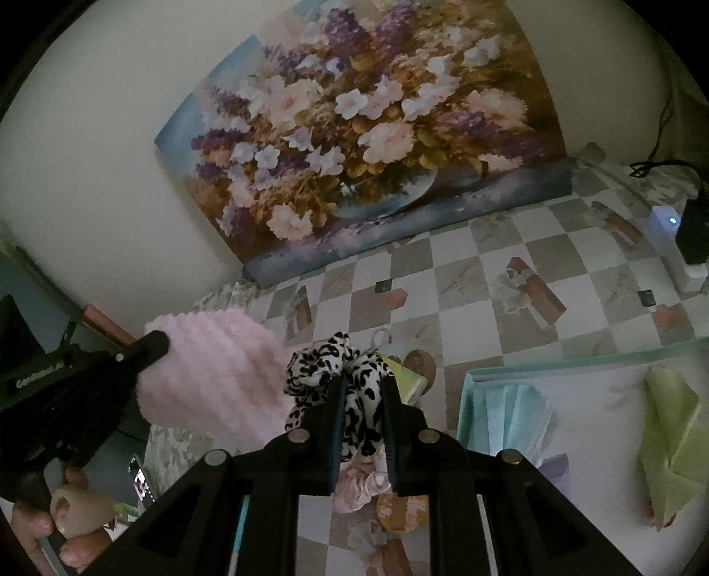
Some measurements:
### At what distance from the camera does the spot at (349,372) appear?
5.0 inches.

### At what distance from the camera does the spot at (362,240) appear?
16.8 inches.

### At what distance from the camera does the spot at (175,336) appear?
6.0 inches.

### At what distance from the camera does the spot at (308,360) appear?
5.2 inches.

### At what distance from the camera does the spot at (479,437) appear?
7.3 inches.

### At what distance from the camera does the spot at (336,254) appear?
17.9 inches.

